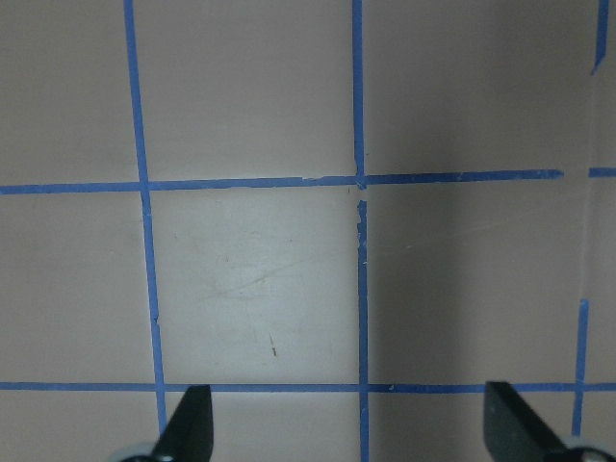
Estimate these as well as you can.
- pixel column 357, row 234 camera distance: 49.1 cm
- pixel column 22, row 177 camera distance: 50.5 cm
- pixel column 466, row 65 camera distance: 45.7 cm
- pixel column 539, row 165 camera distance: 46.6 cm
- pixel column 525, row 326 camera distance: 49.3 cm
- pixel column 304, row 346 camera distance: 51.4 cm
